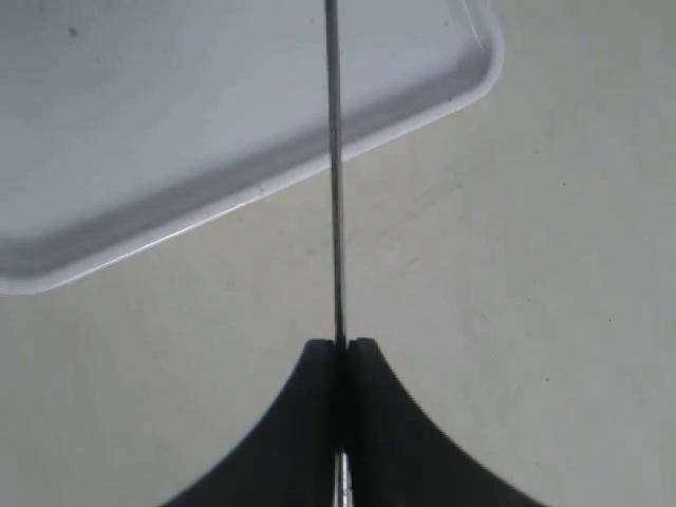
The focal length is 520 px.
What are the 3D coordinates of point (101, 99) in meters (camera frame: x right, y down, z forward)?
(-0.095, -0.055, 0.213)

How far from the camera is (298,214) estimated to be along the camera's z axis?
0.772 ft

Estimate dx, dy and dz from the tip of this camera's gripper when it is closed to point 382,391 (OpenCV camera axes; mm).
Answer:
(7, -6, -29)

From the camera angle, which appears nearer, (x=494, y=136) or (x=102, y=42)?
(x=102, y=42)

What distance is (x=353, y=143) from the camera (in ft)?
0.792

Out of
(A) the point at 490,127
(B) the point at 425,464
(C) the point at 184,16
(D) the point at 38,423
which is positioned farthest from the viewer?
(A) the point at 490,127

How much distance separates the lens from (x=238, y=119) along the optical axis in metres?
0.229

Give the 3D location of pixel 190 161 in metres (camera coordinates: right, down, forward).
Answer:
(-0.062, -0.031, 0.222)

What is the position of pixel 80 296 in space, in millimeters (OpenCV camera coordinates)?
(-101, 25, 207)

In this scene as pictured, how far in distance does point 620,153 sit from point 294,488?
29.0 cm

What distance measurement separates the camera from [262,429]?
80mm

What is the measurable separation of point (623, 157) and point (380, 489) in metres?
0.286

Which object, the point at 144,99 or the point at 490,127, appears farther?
the point at 490,127

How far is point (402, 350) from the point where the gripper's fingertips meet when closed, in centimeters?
13.2

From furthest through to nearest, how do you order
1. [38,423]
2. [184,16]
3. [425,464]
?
[184,16]
[38,423]
[425,464]

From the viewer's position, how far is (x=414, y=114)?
252 mm

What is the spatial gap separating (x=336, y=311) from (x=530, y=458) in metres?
0.128

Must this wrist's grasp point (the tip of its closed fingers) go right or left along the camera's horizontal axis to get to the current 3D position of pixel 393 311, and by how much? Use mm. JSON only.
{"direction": "right", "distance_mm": 25}

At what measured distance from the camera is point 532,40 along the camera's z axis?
10.96 inches

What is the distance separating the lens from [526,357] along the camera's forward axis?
10.48 inches

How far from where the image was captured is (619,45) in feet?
0.969

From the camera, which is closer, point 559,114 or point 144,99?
point 144,99

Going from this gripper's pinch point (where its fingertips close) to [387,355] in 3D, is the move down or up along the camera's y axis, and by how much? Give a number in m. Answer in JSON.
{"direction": "down", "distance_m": 0.023}

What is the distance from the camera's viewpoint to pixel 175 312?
218 millimetres

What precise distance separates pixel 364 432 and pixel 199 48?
194 mm

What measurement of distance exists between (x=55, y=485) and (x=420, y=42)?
0.249m

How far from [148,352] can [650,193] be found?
27.6cm
